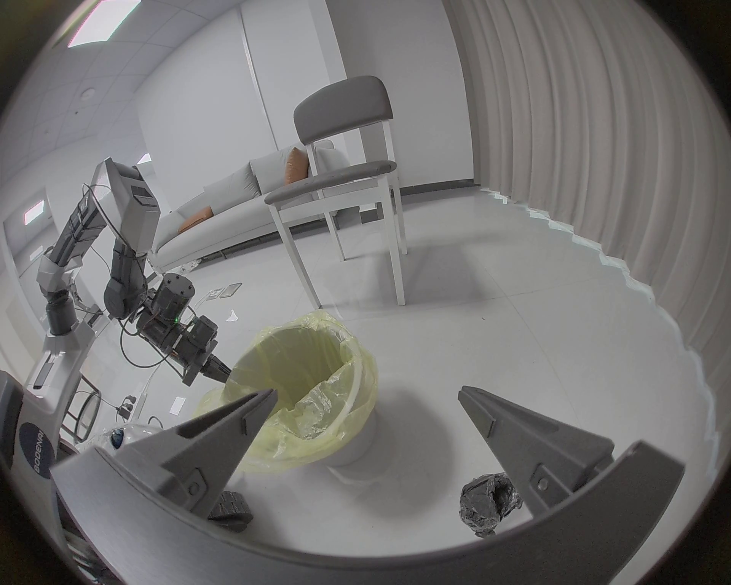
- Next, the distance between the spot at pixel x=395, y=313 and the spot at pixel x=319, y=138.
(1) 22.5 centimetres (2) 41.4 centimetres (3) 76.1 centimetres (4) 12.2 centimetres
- (3)
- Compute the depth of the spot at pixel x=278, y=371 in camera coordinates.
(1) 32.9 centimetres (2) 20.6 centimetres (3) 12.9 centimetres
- (1)
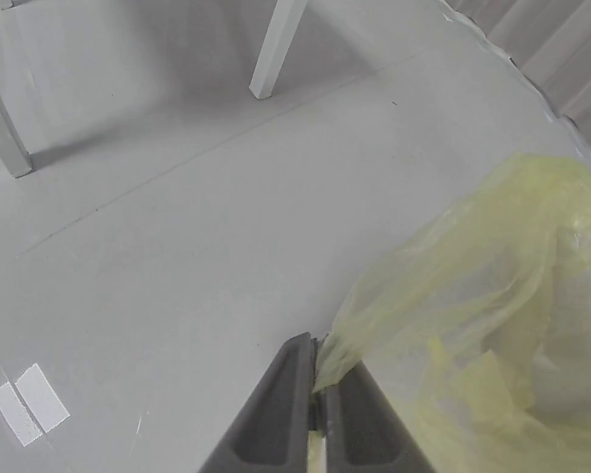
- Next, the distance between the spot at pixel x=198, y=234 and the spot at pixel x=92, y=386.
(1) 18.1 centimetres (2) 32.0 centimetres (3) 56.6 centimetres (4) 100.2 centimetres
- (1)
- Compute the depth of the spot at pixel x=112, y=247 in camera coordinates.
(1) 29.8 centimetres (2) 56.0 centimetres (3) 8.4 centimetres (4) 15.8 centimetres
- (1)
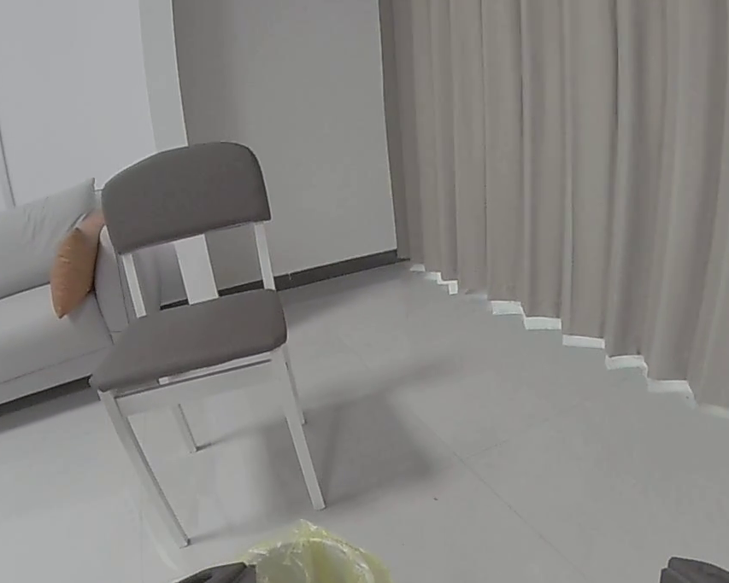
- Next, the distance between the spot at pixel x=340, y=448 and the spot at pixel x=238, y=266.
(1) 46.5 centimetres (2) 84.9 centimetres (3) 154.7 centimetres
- (3)
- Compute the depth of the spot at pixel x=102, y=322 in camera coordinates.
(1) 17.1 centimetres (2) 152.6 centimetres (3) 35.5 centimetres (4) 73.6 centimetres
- (2)
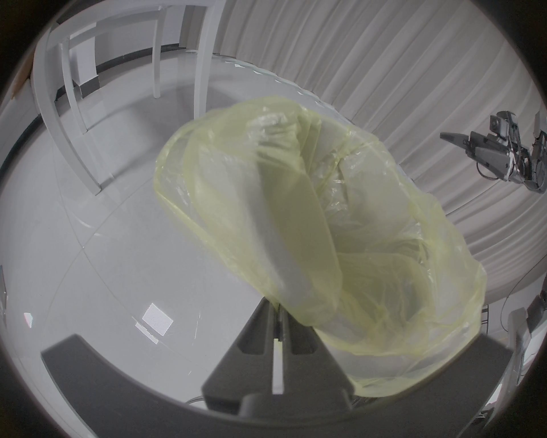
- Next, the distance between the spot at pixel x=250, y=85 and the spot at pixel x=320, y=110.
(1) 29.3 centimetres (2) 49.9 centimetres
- (2)
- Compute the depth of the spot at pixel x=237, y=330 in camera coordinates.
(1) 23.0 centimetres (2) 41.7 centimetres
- (1)
